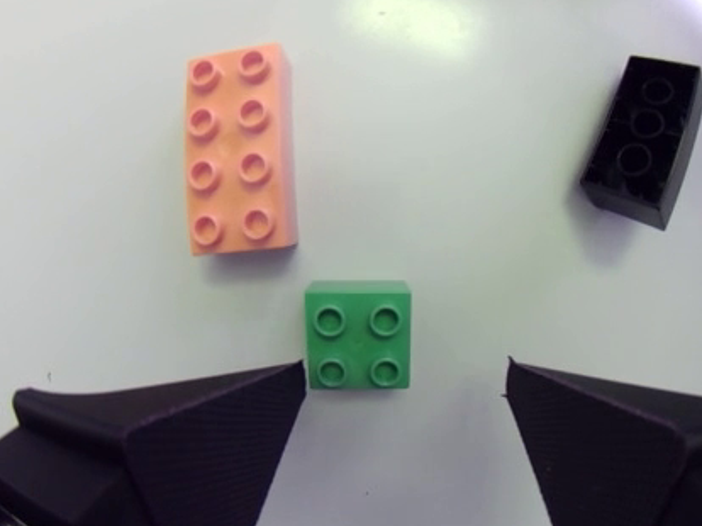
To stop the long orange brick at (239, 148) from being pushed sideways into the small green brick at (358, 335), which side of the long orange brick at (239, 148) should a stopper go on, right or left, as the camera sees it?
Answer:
right
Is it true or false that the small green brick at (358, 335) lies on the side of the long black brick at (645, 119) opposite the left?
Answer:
false
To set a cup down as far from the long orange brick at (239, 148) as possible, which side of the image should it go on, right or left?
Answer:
right
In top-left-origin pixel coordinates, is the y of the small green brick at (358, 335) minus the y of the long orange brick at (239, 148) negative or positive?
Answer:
positive
